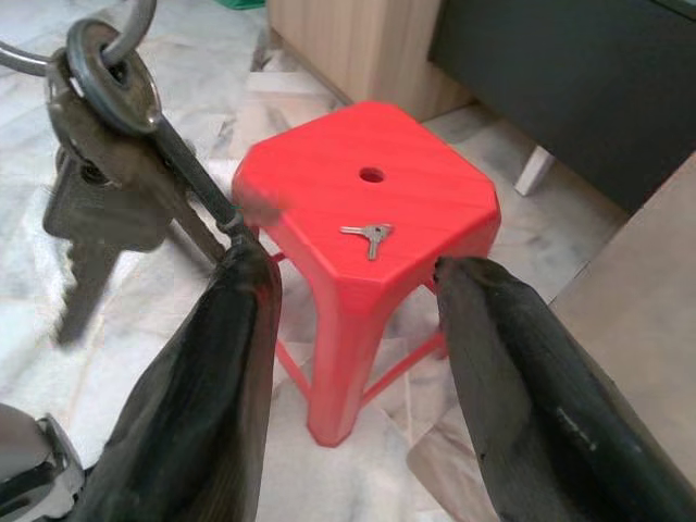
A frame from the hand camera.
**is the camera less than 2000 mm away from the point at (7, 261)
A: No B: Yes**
B: Yes

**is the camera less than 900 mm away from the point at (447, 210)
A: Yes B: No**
A: Yes

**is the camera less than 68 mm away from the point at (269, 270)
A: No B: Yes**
A: No

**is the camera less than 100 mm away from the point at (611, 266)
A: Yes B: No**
B: No

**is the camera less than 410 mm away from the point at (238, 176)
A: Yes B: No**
B: No

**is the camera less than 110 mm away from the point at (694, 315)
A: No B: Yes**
A: No

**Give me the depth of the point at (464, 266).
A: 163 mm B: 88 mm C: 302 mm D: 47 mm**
B: 88 mm

